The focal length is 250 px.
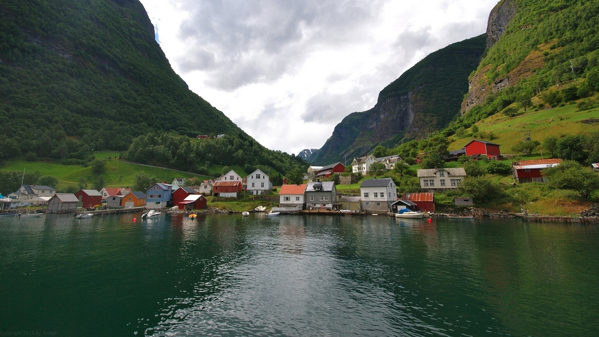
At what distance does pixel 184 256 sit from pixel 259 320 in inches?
606

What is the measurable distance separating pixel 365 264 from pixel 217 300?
12825 millimetres

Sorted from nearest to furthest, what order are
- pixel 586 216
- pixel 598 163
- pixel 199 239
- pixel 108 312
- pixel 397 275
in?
pixel 108 312, pixel 397 275, pixel 199 239, pixel 586 216, pixel 598 163

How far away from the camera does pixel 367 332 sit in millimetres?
11656

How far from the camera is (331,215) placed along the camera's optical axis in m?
63.9

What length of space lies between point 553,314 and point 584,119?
3555 inches

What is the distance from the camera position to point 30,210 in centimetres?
7356

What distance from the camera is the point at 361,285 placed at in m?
17.6

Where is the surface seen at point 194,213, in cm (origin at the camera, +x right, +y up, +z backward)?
(-2791, -1194, -6769)

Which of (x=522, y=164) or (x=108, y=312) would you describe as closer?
(x=108, y=312)

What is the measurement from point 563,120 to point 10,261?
121 m

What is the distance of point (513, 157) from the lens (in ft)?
238

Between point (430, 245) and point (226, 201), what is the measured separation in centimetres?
6346

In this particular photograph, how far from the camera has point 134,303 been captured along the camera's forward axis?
584 inches

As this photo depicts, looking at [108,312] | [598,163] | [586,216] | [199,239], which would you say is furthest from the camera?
[598,163]

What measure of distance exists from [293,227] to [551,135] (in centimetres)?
7991

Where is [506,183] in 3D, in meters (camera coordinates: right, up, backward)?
(48.22, -3.49, -59.31)

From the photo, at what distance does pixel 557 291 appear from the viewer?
15492 mm

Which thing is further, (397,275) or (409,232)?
(409,232)

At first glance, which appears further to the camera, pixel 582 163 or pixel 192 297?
pixel 582 163

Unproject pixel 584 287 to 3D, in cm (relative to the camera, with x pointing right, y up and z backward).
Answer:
(1800, -755, -1608)

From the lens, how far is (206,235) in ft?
121

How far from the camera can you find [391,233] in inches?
1471
